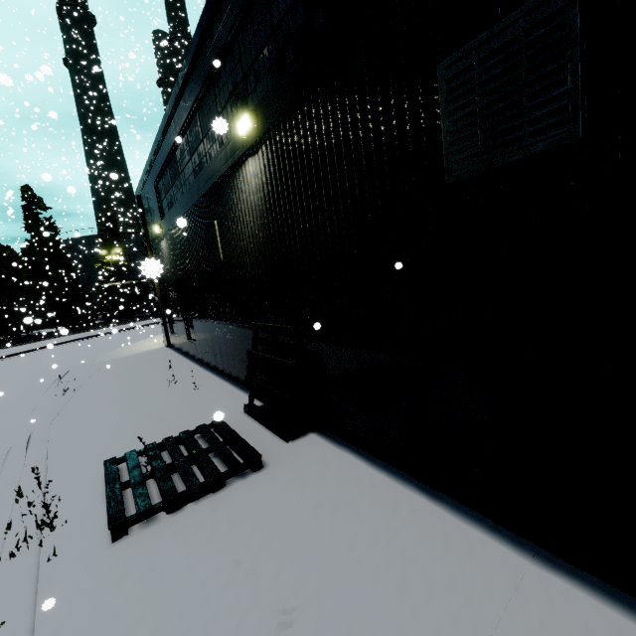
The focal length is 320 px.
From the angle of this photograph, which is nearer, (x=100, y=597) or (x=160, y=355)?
(x=100, y=597)

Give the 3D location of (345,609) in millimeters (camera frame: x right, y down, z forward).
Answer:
(224, 2386, 2602)

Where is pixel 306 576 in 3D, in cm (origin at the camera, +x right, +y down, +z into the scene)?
(-11, 239, 293)

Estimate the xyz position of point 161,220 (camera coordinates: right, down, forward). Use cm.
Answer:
(-643, -402, 1306)

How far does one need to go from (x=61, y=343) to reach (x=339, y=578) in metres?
32.4

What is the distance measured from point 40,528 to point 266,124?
6436 millimetres

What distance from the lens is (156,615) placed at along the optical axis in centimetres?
277

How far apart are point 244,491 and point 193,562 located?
1052 millimetres

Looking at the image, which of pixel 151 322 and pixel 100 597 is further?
pixel 151 322

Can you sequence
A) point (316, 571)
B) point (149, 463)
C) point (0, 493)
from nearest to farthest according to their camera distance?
1. point (316, 571)
2. point (149, 463)
3. point (0, 493)

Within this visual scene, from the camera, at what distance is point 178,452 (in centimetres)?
514

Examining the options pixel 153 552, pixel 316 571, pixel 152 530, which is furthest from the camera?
pixel 152 530

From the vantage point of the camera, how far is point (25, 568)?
3412mm

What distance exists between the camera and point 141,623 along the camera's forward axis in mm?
2713

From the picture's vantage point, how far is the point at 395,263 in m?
3.65

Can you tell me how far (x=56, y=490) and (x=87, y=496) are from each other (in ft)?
2.47

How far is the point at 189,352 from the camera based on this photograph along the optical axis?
13438 millimetres

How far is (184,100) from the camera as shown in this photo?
8.20 m

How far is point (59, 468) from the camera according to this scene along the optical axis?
557cm

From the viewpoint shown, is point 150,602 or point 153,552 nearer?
point 150,602

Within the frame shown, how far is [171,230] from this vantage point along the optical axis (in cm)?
1192

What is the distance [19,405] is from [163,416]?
24.1 feet

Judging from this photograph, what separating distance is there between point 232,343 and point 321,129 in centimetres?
607
